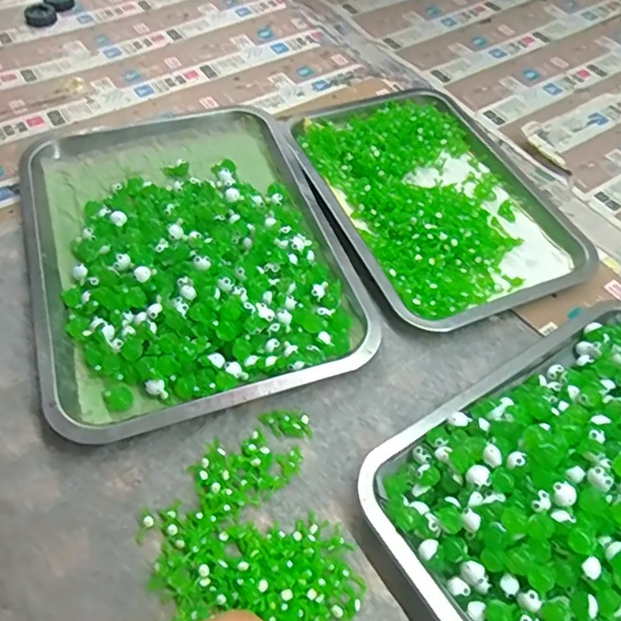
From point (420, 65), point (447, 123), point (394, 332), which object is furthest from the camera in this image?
point (420, 65)

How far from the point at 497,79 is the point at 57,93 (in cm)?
53.3

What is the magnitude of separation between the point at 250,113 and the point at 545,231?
33.6 centimetres

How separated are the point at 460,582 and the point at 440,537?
2.8cm

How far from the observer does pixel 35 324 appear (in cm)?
44.7

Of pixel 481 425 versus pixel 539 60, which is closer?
pixel 481 425

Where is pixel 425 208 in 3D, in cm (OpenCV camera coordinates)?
(10.9, -9.6, 52.0)

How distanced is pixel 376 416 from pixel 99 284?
9.92 inches

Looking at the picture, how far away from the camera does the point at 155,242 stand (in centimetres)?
47.7

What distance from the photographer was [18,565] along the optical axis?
0.351m

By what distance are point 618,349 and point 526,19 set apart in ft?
1.850

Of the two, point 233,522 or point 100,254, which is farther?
point 100,254

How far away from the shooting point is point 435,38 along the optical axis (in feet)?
2.475

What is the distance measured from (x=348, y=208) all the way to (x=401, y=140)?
0.359 feet

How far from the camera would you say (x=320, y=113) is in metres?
0.631

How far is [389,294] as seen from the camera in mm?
469

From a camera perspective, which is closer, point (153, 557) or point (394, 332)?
point (153, 557)

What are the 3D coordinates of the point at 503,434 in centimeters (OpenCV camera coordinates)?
(13.4, 8.6, 38.3)

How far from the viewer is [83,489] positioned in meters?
0.380

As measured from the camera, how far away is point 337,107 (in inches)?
25.27

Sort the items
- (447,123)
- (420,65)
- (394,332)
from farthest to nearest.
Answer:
(420,65) > (447,123) > (394,332)

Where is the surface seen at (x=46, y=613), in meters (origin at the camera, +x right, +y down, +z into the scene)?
(-0.159, 0.183, 0.332)

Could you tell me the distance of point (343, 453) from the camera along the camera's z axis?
40.8cm
